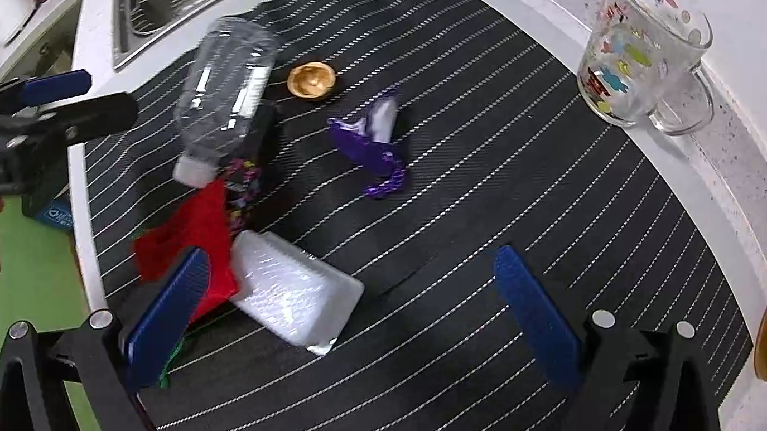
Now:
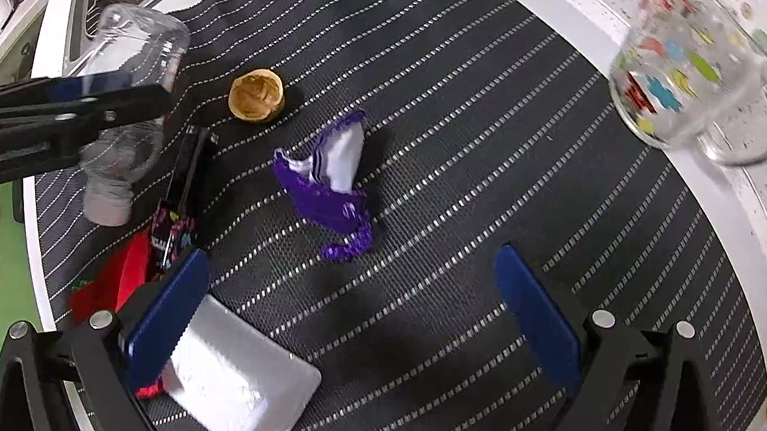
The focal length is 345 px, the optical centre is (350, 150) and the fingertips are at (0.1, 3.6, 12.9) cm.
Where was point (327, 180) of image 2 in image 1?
[373, 134]
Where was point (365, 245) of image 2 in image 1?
[398, 184]
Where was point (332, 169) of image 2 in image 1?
[376, 126]
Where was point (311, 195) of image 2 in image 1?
[361, 145]
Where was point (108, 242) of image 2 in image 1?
[180, 193]
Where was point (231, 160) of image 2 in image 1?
[293, 127]
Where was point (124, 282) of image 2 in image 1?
[195, 223]
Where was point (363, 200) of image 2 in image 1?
[399, 149]
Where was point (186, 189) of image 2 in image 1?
[257, 146]
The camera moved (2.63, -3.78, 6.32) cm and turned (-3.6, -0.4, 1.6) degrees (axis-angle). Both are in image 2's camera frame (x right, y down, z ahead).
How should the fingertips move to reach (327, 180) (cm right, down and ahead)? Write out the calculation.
Same point in image 1: (373, 134)
Lens distortion: small
Corrected for the turn = (373, 134) rotated by (3.6, 0.4, -1.6) degrees = (375, 111)
Shift in y = 111 − 180 = -69 px
Pixels from centre = 111 − 150 = -39 px
Depth = (focal length × move down − pixels from centre × move ahead) ÷ shift = (345 × (-3.78) − (-39) × 6.32) ÷ (-69) = (-1304.1 − (-246.48)) ÷ (-69) = -1057.62 ÷ (-69) = 15.3 cm
Right of the camera = (x − centre x) × depth ÷ focal length = (327 − 350) × 15.3 ÷ 345 = -1.0 cm
Down from the camera = (y − centre y) × depth ÷ focal length = (180 − 150) × 15.3 ÷ 345 = 1.3 cm
From the fingertips = (right, down, depth) − fingertips = (-1.0, 1.3, 15.3) − (0.1, 3.6, 12.9) = (-1.1, -2.3, 2.4) cm
If I closed now, would that point be between the fingertips? no
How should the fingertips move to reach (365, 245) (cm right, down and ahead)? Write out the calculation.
Same point in image 1: (398, 184)
Lens distortion: small
Corrected for the turn = (398, 184) rotated by (3.6, 0.4, -1.6) degrees = (401, 161)
Shift in y = 161 − 245 = -84 px
Pixels from centre = 161 − 150 = 11 px
Depth = (focal length × move down − pixels from centre × move ahead) ÷ shift = (345 × (-3.78) − 11 × 6.32) ÷ (-84) = (-1304.1 − 69.52) ÷ (-84) = -1373.62 ÷ (-84) = 16.4 cm
Right of the camera = (x − centre x) × depth ÷ focal length = (365 − 350) × 16.4 ÷ 345 = 0.7 cm
Down from the camera = (y − centre y) × depth ÷ focal length = (245 − 150) × 16.4 ÷ 345 = 4.5 cm
From the fingertips = (right, down, depth) − fingertips = (0.7, 4.5, 16.4) − (0.1, 3.6, 12.9) = (0.6, 0.9, 3.5) cm
If I closed now, would that point be between the fingertips? no
